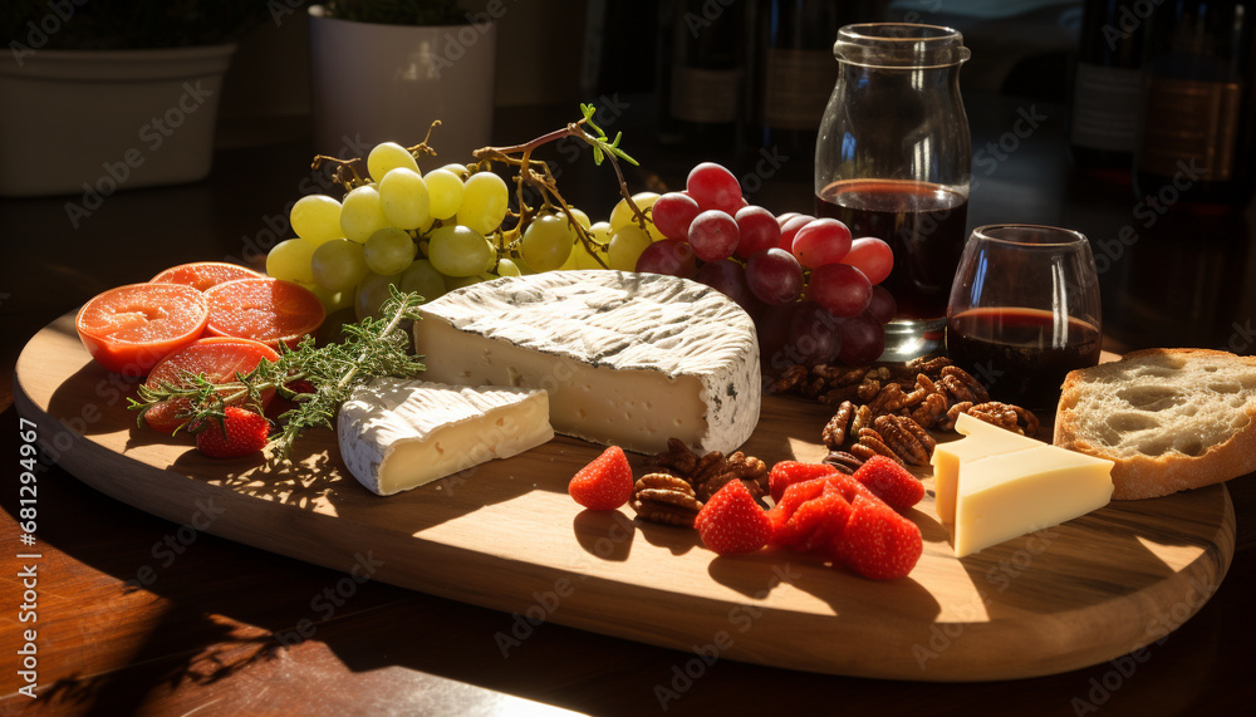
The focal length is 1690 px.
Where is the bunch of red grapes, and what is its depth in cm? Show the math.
Location: (778, 270)
Opposite edges: (655, 202), (883, 333)
Span in the image = sqrt((883 - 655)**2 + (333 - 202)**2) = 263 px
Physical span ~ 12.0 cm
Depth = focal length * physical span / span in the image = 1690 * 12.0 / 263 = 77.1 cm
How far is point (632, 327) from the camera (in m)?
0.729
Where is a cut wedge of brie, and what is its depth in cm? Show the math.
Location: (435, 431)
Opposite edges: (339, 441), (548, 416)
Span in the image = sqrt((548 - 339)**2 + (441 - 416)**2) = 210 px
Physical span ~ 8.4 cm
Depth = focal length * physical span / span in the image = 1690 * 8.4 / 210 = 67.6 cm
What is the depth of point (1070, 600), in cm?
58.4
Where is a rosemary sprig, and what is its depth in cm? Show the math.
Location: (303, 364)
Opposite edges: (140, 417), (408, 342)
Span in the image = sqrt((408 - 140)**2 + (417 - 342)**2) = 278 px
Physical span ~ 11.6 cm
Depth = focal length * physical span / span in the image = 1690 * 11.6 / 278 = 70.5 cm
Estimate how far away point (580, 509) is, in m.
0.648
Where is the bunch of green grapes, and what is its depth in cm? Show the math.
Location: (436, 236)
Opposite edges: (270, 251), (655, 232)
Span in the image = sqrt((655 - 270)**2 + (251 - 232)**2) = 385 px
Physical span ~ 18.0 cm
Depth = focal length * physical span / span in the image = 1690 * 18.0 / 385 = 79.0 cm
